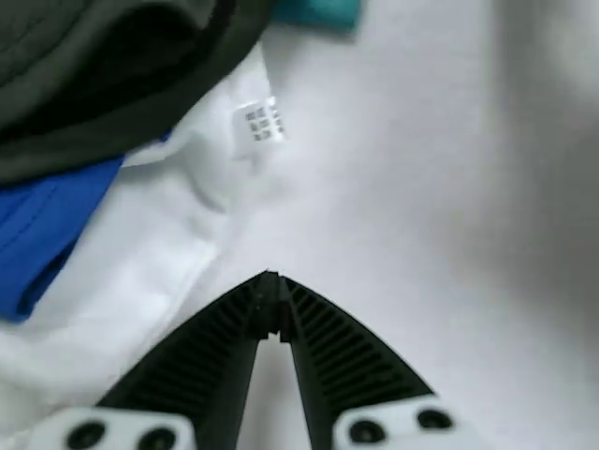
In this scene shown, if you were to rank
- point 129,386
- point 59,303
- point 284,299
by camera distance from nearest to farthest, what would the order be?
point 129,386
point 284,299
point 59,303

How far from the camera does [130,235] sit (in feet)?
0.498

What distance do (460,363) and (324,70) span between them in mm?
115

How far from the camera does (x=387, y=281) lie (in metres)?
0.147

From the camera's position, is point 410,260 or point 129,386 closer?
point 129,386

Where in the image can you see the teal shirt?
(318,10)

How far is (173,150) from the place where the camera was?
0.149 m

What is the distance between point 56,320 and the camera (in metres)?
0.147

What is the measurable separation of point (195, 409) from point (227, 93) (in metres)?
0.109

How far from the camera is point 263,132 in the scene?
0.493 feet

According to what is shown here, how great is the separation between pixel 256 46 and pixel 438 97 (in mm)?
69

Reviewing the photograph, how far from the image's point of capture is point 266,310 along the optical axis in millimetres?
116

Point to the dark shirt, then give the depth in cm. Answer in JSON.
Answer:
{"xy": [103, 76], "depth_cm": 14.2}

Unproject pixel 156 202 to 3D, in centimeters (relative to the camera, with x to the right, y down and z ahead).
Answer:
(-5.2, -0.8, 15.4)

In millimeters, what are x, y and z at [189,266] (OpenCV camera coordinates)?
(-39, 15, 149)

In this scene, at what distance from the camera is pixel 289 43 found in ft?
0.534

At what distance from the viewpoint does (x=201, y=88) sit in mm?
147

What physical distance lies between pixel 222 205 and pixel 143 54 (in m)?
0.057

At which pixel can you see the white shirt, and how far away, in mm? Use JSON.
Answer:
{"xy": [141, 244], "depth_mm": 152}
